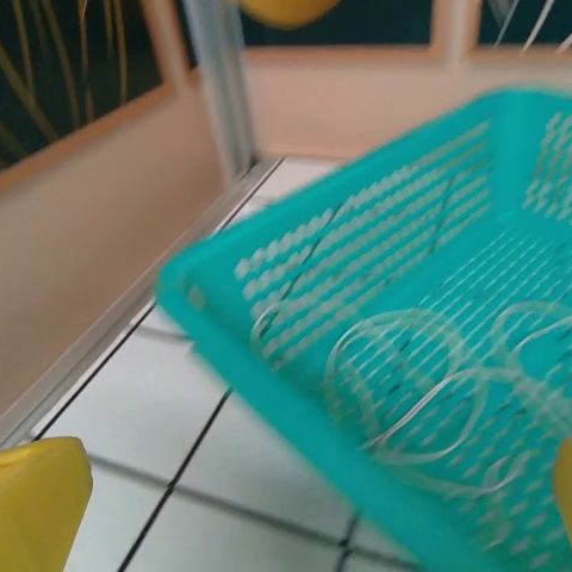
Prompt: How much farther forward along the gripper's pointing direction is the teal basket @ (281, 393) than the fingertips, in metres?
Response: Approximately 0.060 m.

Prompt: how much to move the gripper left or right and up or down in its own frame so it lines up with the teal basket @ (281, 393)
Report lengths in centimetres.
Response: It's 1.3 cm left and 3.2 cm down.

